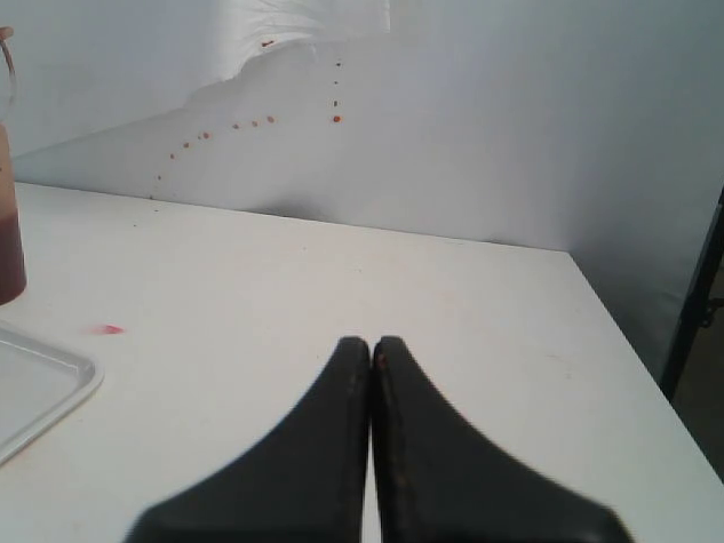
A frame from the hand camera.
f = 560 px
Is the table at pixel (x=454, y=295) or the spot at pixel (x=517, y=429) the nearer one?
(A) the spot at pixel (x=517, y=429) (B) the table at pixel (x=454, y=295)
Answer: A
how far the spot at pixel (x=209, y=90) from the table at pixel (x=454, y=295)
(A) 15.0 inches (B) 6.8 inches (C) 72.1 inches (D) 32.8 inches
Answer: A
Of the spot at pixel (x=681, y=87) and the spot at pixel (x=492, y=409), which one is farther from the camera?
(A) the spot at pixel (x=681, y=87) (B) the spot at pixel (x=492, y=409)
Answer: A
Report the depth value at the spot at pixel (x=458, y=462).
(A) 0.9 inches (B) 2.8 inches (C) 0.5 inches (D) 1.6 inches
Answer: B
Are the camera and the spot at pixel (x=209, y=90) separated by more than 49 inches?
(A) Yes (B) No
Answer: B
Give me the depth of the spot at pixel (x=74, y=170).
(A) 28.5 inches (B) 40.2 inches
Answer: A
